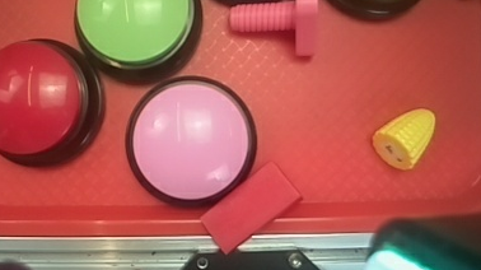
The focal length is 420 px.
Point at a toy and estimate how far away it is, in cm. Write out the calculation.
Pixel: (406, 140)
Opposite edges: (383, 160), (431, 112)
Size in pixels = √((431 − 383)² + (160 − 112)²) = 68 px
Actual size ≈ 4.6 cm
Distance from the camera = focal length × actual size / size in pixels = 420 × 4.6 / 68 = 28.4 cm
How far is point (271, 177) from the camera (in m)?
0.269
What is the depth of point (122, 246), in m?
0.282
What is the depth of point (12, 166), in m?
0.289
